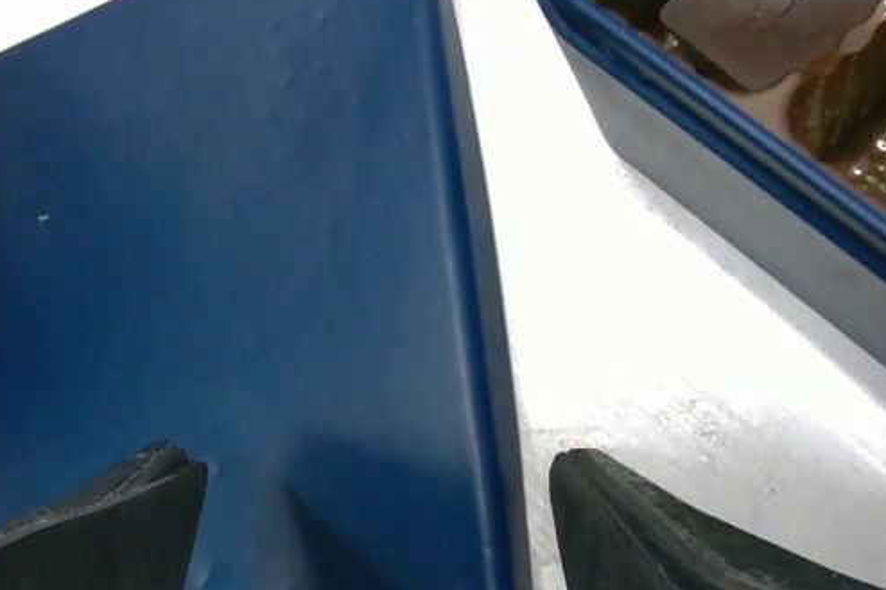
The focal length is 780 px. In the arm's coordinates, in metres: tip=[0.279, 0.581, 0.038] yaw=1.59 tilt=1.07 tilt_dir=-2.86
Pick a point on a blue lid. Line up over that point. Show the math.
Blue lid: at (191, 253)
Going straight down, the gripper lands at: (398, 457)
Offset right in the image ≈ -0.055 m
Offset up in the image ≈ 0.049 m
Image right, in the arm's axes = (cos(yaw), sin(yaw)) = (cos(1.59), sin(1.59)) = (-0.019, 1.000)
Image up, in the arm's axes = (-sin(yaw), cos(yaw)) = (-1.000, -0.019)
Move = offset right × image right + offset up × image up = -0.055 × (-0.019, 1.000) + 0.049 × (-1.000, -0.019) = (-0.048, -0.056) m
Goal = tip + move = (0.279, 0.581) + (-0.048, -0.056) = (0.231, 0.525) m
Distance to move = √((-0.048)² + (-0.056)²) = 0.074 m
Already lined up (within 0.02 m)? 0.074 ≥ 0.02, so no
